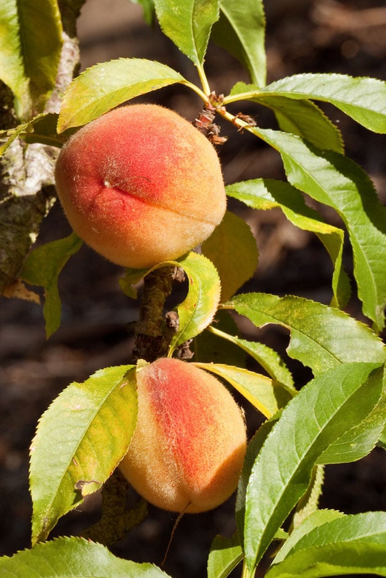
Question: How wide is the ripening peach at pixel (140, 186), for grasping purposes (cm)? Digits only.
Answer: 6.2

Question: Do you know how wide the shaded leaf at pixel (80, 443) is (cm)? Digits only.
Answer: 3.2

Question: What length does the shaded leaf at pixel (80, 443) have (cm)? Digits only.
Answer: 7.2

